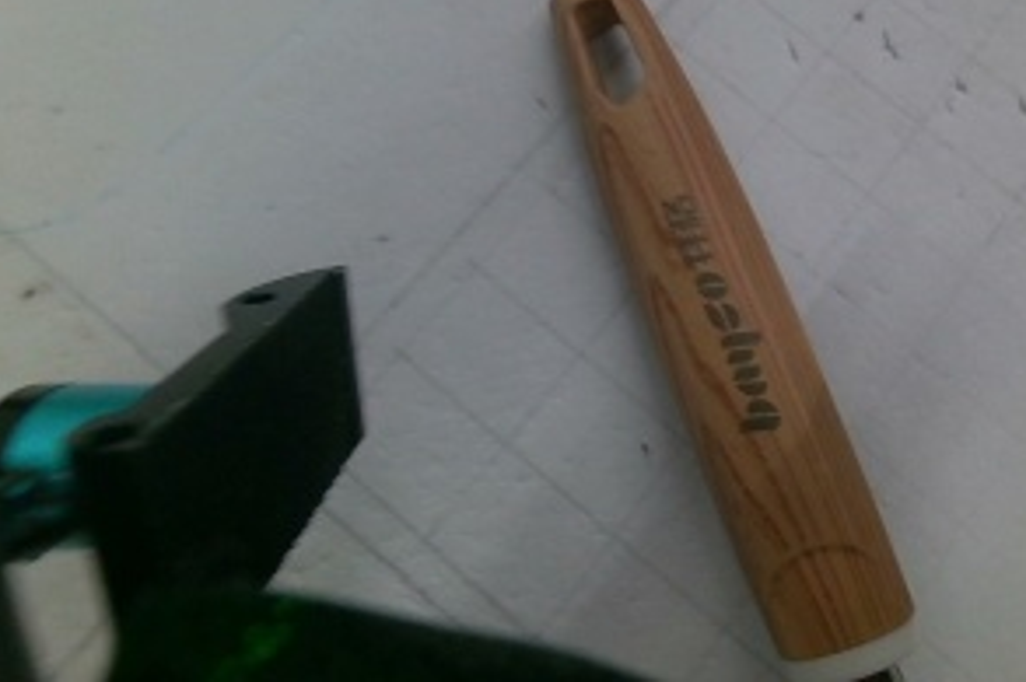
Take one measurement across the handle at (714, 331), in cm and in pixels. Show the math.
Real size ≈ 2.2 cm
Edges: (659, 354), (792, 301)
Apparent size = √((792 − 659)² + (354 − 301)²) = 143 px
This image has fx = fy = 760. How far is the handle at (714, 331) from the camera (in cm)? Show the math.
Depth = focal length × real size ÷ apparent size = 760 × 2.2 ÷ 143 = 11.7 cm
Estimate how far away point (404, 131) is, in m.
0.139
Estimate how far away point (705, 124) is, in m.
0.129
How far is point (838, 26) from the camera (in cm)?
15.4
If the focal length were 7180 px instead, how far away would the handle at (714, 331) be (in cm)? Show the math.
Depth = focal length × real size ÷ apparent size = 7180 × 2.2 ÷ 143 = 110.5 cm
